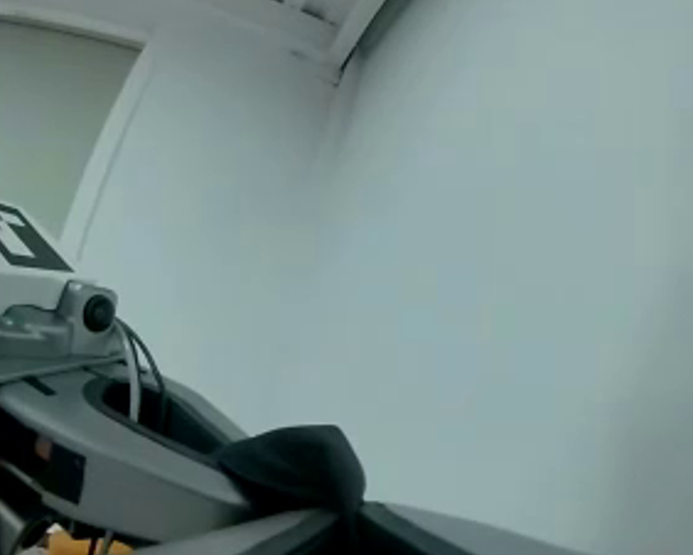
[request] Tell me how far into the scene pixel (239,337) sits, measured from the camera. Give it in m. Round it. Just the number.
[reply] 1.55
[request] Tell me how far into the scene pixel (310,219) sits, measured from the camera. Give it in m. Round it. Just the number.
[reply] 1.75
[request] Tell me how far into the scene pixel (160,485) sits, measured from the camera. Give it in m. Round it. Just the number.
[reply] 0.09
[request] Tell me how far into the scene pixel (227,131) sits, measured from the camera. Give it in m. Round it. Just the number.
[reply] 1.66
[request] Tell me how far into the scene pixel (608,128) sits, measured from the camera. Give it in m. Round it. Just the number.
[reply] 0.42
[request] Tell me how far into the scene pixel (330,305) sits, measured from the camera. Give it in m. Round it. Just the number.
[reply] 1.17
